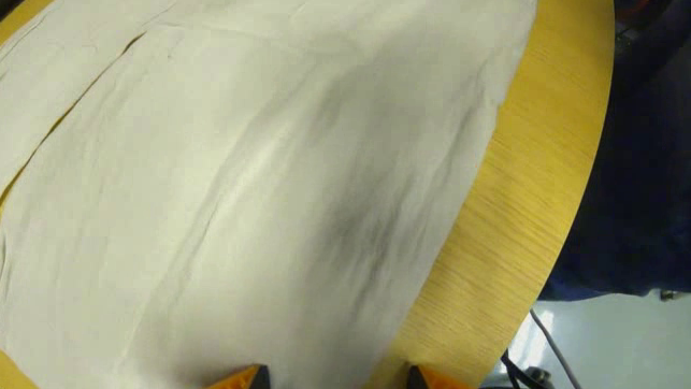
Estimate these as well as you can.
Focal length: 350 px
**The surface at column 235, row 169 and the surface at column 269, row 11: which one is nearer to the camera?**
the surface at column 235, row 169

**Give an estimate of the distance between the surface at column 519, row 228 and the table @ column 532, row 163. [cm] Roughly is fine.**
4 cm

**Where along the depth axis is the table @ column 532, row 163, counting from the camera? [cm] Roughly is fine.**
15 cm

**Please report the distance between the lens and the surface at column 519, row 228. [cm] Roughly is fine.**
14 cm

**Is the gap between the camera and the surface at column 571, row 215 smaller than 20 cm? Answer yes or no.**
yes

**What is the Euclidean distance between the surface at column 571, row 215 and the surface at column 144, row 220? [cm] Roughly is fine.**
21 cm

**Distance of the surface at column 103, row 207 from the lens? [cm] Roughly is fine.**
14 cm

